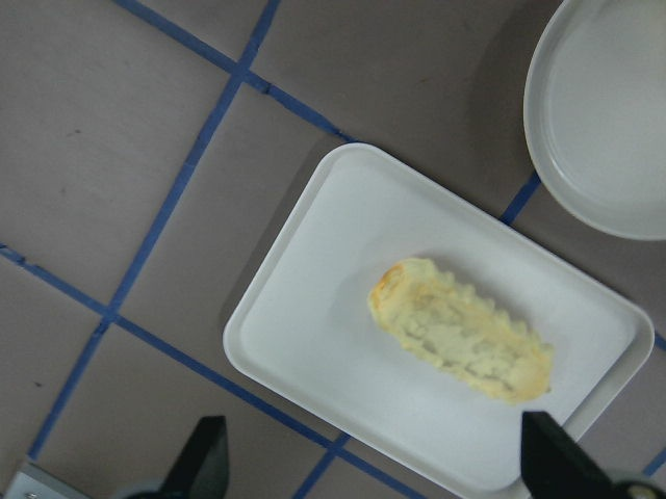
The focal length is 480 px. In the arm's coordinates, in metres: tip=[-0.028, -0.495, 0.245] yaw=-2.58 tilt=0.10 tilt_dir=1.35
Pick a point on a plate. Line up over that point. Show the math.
Plate: at (302, 333)
Where the gripper would land: (370, 266)
Offset right in the image ≈ -0.059 m
Offset up in the image ≈ -0.060 m
Image right, in the arm's axes = (cos(yaw), sin(yaw)) = (cos(-2.58), sin(-2.58)) = (-0.846, -0.533)
Image up, in the arm's axes = (-sin(yaw), cos(yaw)) = (0.533, -0.846)
Move = offset right * image right + offset up * image up = -0.059 * (-0.846, -0.533) + (-0.060) * (0.533, -0.846) = (0.018, 0.082) m
New position = tip + move = (-0.028, -0.495) + (0.018, 0.082) = (-0.010, -0.413) m
Length of the move = sqrt(0.018^2 + 0.082^2) = 0.084 m
Lined up before the move (within 0.02 m)? 0.084 >= 0.02, so no
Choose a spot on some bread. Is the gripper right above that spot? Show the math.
Bread: at (452, 327)
Where the gripper would land: (370, 266)
Offset right in the image ≈ 0.060 m
Offset up in the image ≈ -0.038 m
Image right, in the arm's axes = (cos(yaw), sin(yaw)) = (cos(-2.58), sin(-2.58)) = (-0.846, -0.533)
Image up, in the arm's axes = (-sin(yaw), cos(yaw)) = (0.533, -0.846)
Move = offset right * image right + offset up * image up = 0.060 * (-0.846, -0.533) + (-0.038) * (0.533, -0.846) = (-0.071, 0.000) m
New position = tip + move = (-0.028, -0.495) + (-0.071, 0.000) = (-0.099, -0.495) m
Length of the move = sqrt((-0.071)^2 + 0.000^2) = 0.071 m
Lined up (within 0.02 m)? 0.071 >= 0.02, so no
